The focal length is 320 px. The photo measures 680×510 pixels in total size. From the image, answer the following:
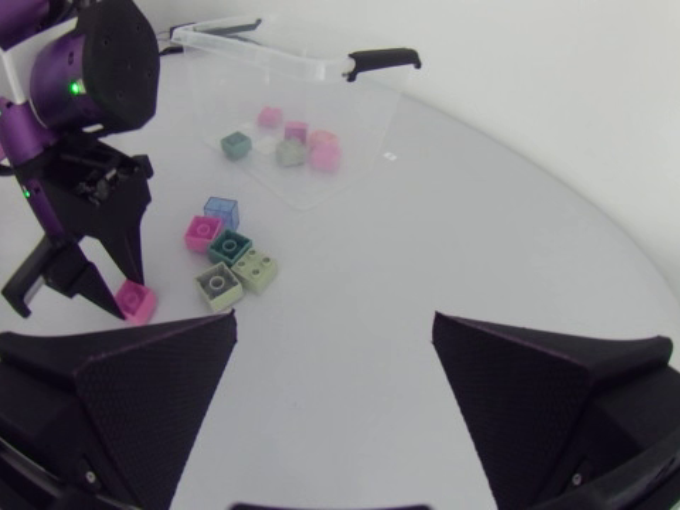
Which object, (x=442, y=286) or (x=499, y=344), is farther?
(x=442, y=286)

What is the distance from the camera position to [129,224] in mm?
165

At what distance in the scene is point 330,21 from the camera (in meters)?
0.670

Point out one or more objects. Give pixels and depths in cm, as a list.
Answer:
- container [279, 53]: 21.9 cm

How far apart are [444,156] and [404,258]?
0.818 feet

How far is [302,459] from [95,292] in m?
0.195

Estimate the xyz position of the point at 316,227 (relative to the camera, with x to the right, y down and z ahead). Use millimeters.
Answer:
(-25, -30, 348)

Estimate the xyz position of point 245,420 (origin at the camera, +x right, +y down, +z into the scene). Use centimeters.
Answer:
(-6.9, 12.3, 20.9)

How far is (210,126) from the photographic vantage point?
0.397 metres

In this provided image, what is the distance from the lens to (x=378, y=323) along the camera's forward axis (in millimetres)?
281

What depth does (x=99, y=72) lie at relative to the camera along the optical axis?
10.1 centimetres

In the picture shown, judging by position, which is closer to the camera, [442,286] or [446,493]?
[446,493]

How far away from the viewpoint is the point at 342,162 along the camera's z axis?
14.07 inches

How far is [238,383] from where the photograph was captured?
22.8 centimetres

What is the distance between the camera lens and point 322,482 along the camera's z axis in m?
0.187

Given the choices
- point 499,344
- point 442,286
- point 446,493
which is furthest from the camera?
point 442,286

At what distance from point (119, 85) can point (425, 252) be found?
0.316 metres

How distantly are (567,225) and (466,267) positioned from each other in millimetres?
249
